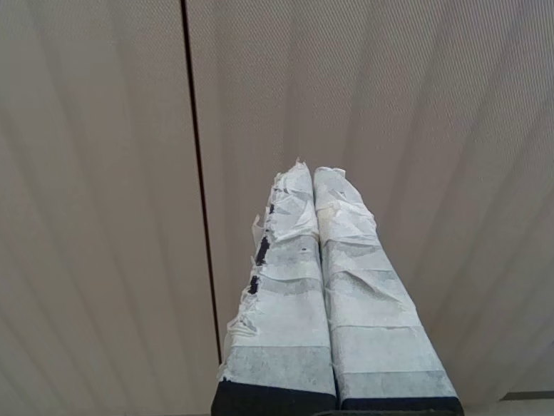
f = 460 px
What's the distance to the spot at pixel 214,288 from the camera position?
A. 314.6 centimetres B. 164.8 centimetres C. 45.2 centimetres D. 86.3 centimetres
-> C
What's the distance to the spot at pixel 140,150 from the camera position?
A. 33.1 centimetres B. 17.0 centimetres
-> A
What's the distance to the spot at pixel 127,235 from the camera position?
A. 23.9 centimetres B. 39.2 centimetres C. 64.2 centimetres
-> B
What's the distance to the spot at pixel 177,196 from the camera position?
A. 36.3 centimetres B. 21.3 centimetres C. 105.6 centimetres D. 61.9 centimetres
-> A
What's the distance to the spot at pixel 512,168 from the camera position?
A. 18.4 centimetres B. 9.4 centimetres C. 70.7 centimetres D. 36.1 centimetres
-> D
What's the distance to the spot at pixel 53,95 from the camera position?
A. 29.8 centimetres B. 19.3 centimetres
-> A
